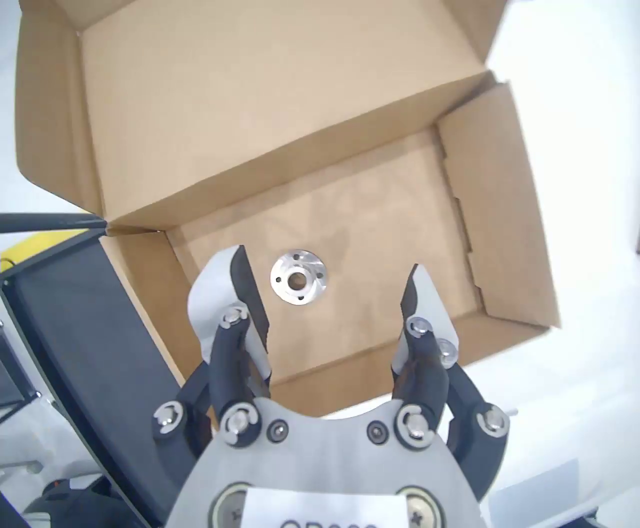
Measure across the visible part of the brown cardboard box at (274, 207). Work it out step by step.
True size ≈ 33.7 cm
Edge pixels: (82, 207), (538, 207)
Size in pixels = 538 - 82 = 456 px
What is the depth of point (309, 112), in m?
0.165
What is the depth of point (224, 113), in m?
0.170
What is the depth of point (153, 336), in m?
0.187
